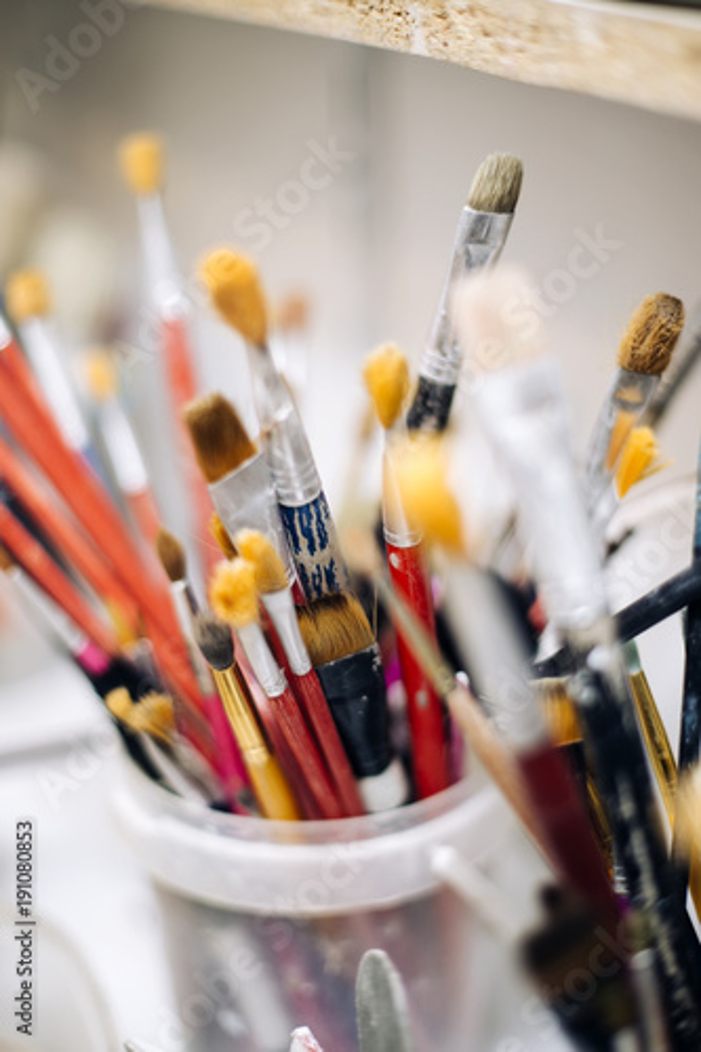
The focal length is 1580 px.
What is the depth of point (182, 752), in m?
0.505
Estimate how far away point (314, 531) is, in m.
0.439
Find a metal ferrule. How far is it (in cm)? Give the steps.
Position in the image: (546, 487)
Edge pixels: (514, 367), (584, 628)
Size in pixels = sqrt((584 - 514)^2 + (628 - 367)^2) = 270 px
Real size ≈ 6.1 cm
Distance from the camera = focal length * real size / size in pixels = 1580 * 6.1 / 270 = 35.7 cm
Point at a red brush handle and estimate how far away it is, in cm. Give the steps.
Position in the image: (415, 676)
Edge pixels: (405, 548), (432, 794)
Size in pixels = sqrt((432 - 405)^2 + (794 - 548)^2) = 247 px
Real size ≈ 7.4 cm
Distance from the camera = focal length * real size / size in pixels = 1580 * 7.4 / 247 = 47.3 cm
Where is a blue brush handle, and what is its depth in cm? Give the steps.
Position in the image: (314, 548)
Edge pixels: (304, 506), (327, 594)
Size in pixels = sqrt((327 - 304)^2 + (594 - 506)^2) = 91 px
Real size ≈ 2.6 cm
Distance from the camera = focal length * real size / size in pixels = 1580 * 2.6 / 91 = 45.1 cm
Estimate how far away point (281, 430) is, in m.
0.429
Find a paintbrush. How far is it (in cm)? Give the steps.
Position in the image: (504, 676)
Edge pixels: (407, 444), (609, 924)
Size in pixels = sqrt((609 - 407)^2 + (924 - 444)^2) = 521 px
Real size ≈ 12.4 cm
Distance from the camera = focal length * real size / size in pixels = 1580 * 12.4 / 521 = 37.6 cm
